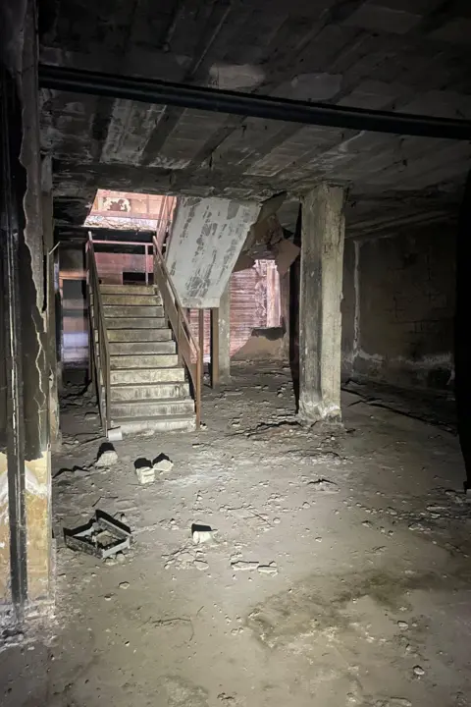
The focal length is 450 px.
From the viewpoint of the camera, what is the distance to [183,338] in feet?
19.6

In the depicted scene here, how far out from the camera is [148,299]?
7312 mm

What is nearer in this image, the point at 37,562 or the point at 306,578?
the point at 37,562

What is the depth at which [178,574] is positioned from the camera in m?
2.65

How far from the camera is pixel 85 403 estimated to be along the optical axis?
6.99 meters

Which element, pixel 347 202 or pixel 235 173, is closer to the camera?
pixel 235 173

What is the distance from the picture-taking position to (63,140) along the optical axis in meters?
3.98

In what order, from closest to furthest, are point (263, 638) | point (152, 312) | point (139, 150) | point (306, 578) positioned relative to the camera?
point (263, 638)
point (306, 578)
point (139, 150)
point (152, 312)

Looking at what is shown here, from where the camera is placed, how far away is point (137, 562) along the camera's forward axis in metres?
2.78

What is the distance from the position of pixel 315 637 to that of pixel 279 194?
5.09 meters

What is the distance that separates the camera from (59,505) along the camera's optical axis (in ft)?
11.5

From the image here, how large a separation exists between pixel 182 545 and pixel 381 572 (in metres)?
1.26

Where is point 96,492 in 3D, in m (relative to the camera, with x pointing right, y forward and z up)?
(-1.17, 3.77, -1.17)

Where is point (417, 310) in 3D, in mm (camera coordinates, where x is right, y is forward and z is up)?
(3323, 8195, 779)

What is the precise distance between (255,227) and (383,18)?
4713 mm

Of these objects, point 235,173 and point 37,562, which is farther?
point 235,173

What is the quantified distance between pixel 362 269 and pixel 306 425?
5095 millimetres

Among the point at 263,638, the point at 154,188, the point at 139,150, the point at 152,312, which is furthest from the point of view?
the point at 152,312

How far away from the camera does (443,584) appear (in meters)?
2.60

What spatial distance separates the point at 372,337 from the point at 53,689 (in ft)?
28.0

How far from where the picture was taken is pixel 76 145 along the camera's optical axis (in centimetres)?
411

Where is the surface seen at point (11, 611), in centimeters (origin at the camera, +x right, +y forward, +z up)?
(-109, 218, -125)

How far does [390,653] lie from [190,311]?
983 cm
